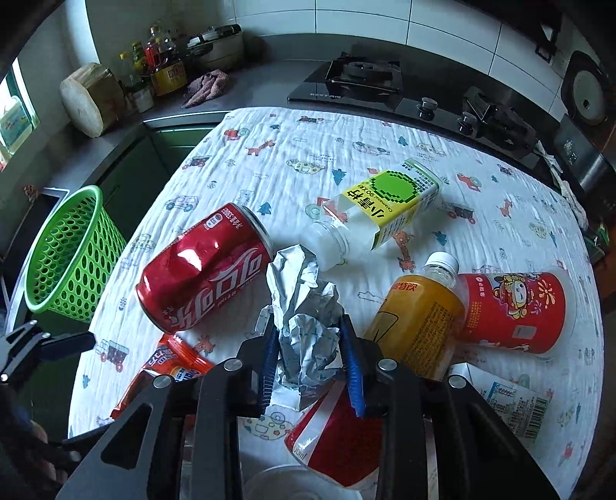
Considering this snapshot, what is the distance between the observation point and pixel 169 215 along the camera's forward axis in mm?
257

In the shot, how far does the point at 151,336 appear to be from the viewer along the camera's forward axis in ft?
0.611

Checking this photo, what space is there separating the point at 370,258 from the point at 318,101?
0.399 metres

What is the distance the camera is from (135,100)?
1.565ft

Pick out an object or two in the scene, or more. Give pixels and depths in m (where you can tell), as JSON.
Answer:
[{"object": "crumpled silver-white wrapper", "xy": [304, 308], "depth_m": 0.102}, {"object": "yellow-labelled clear bottle", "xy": [385, 208]}, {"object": "table", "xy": [293, 154], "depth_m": 0.303}, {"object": "red printed cup", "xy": [512, 312]}, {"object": "stove", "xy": [362, 77], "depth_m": 0.469}, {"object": "orange juice bottle", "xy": [420, 315], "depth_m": 0.128}]

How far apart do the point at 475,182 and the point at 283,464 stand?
0.415 m

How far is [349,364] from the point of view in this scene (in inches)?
3.43

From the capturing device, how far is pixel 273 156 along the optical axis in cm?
30.3

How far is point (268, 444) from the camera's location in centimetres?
14.3

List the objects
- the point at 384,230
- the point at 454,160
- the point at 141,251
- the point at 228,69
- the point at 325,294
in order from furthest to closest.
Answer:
the point at 228,69, the point at 454,160, the point at 141,251, the point at 384,230, the point at 325,294

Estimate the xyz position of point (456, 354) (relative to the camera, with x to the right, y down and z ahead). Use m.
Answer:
(0.133, 0.083, 0.169)

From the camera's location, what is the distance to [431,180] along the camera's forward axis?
0.212 meters

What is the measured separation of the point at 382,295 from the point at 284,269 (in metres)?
0.122

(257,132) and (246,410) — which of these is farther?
(257,132)

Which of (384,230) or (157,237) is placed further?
(157,237)

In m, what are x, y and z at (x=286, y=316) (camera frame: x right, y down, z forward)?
(-0.009, 0.024, 0.102)

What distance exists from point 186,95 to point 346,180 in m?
0.641

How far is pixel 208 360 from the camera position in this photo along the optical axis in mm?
175
